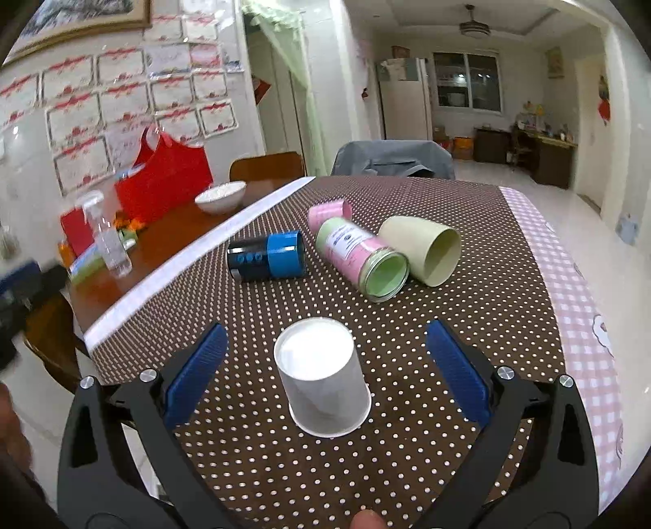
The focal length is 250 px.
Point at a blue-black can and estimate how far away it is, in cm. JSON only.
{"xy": [276, 256], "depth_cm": 33.5}
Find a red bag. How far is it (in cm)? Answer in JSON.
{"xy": [175, 173], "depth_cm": 84.0}
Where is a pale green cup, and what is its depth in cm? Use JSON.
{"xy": [430, 245], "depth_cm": 27.0}
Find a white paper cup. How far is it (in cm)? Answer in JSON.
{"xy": [315, 355], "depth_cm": 14.8}
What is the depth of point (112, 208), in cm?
75.1
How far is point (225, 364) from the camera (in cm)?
24.0
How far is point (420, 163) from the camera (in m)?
0.894
